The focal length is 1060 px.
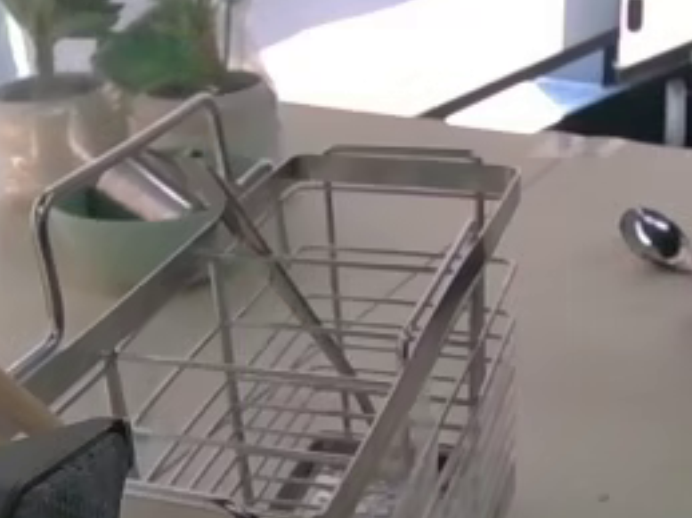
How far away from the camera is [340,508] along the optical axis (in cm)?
18.8

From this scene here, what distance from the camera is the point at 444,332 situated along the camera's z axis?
0.253 metres

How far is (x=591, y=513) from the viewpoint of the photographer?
399 millimetres

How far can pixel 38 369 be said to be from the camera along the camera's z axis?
0.237 meters

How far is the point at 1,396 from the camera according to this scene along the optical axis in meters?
0.210

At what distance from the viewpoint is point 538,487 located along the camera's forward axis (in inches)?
16.36

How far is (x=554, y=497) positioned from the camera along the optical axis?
0.409 metres

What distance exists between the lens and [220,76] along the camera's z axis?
72.0 centimetres

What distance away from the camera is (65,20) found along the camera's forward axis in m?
0.725
